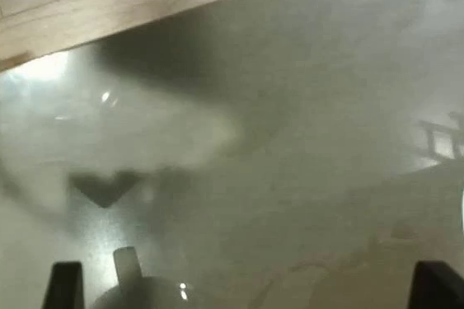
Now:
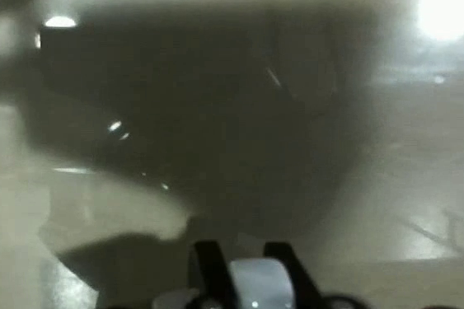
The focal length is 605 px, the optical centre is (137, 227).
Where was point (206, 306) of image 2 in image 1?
on the gripper
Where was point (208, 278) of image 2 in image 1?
on the gripper
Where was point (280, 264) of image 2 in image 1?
on the gripper
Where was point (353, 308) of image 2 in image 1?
on the gripper
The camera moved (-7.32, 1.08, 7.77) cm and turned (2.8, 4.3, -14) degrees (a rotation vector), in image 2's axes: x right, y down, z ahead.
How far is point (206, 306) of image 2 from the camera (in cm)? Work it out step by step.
Same point in image 1: it moves with the camera, so can't triangulate
Depth by eye ~ 12.8 cm
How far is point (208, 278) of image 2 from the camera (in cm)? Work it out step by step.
Same point in image 1: it moves with the camera, so can't triangulate
Depth by eye ~ 14.4 cm
